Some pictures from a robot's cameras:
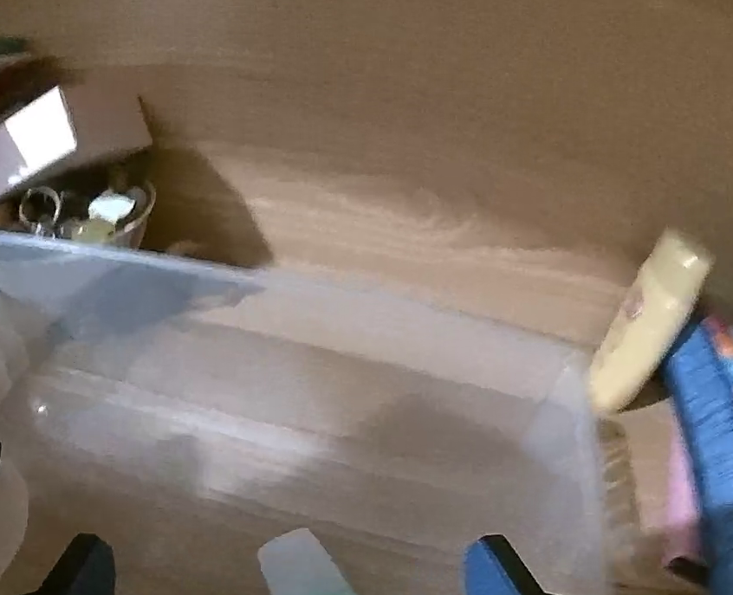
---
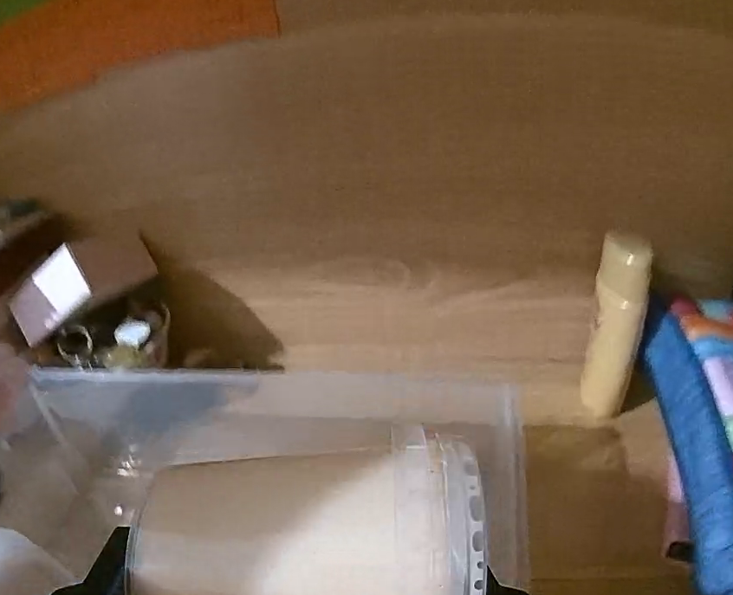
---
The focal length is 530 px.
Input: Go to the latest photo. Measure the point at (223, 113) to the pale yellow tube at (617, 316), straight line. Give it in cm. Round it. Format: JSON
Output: {"answer_cm": 24}
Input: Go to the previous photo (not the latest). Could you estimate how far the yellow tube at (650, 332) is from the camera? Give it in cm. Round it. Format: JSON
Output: {"answer_cm": 24}
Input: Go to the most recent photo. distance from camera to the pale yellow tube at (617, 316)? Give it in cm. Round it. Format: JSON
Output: {"answer_cm": 25}
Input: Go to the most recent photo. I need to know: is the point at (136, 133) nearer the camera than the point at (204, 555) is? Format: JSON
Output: {"answer": false}
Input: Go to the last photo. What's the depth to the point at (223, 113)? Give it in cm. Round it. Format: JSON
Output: {"answer_cm": 29}
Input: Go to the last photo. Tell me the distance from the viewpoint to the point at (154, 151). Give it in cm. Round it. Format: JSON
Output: {"answer_cm": 30}
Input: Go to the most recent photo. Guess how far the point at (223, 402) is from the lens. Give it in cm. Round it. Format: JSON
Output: {"answer_cm": 24}
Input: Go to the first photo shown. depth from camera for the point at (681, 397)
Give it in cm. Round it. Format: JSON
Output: {"answer_cm": 23}
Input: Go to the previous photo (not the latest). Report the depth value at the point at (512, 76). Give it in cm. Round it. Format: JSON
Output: {"answer_cm": 24}
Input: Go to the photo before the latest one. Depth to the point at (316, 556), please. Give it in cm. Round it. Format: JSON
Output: {"answer_cm": 18}
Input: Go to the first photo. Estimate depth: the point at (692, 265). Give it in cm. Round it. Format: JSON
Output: {"answer_cm": 22}
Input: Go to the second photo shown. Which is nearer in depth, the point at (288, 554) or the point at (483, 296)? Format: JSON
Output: {"answer": "point at (288, 554)"}
